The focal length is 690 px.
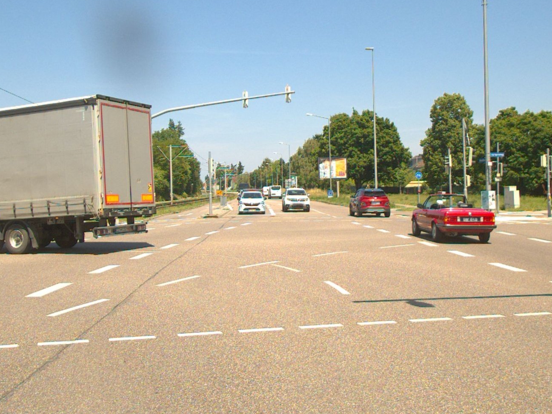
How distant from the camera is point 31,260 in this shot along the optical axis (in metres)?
16.4

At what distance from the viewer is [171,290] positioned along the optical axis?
34.6ft

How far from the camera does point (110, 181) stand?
55.6 feet

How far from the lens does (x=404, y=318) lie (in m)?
8.22

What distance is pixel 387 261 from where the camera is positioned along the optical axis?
579 inches

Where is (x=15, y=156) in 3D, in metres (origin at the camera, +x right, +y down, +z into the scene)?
(-6.91, -1.27, 17.99)

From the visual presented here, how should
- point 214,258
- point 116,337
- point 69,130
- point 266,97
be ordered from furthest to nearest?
point 266,97
point 69,130
point 214,258
point 116,337

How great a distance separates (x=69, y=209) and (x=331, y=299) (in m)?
9.74

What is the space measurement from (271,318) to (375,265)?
6.00 m

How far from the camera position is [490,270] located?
13043 mm

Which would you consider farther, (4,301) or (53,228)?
(53,228)

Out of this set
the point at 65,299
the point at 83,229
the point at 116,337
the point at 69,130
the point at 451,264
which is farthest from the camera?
the point at 83,229

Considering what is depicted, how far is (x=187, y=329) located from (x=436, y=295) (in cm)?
403

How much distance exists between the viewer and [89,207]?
56.3ft

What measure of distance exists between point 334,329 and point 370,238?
1398cm

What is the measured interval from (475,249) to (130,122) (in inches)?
371

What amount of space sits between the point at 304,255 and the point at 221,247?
3210mm

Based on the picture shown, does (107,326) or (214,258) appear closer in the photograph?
(107,326)

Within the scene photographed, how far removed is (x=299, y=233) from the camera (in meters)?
24.2

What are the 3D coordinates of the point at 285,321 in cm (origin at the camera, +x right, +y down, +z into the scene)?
(11, 126, 799)

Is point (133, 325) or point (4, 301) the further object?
point (4, 301)

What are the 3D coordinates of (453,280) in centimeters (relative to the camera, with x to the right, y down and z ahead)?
(297, 117, 1165)

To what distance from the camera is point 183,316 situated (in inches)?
329
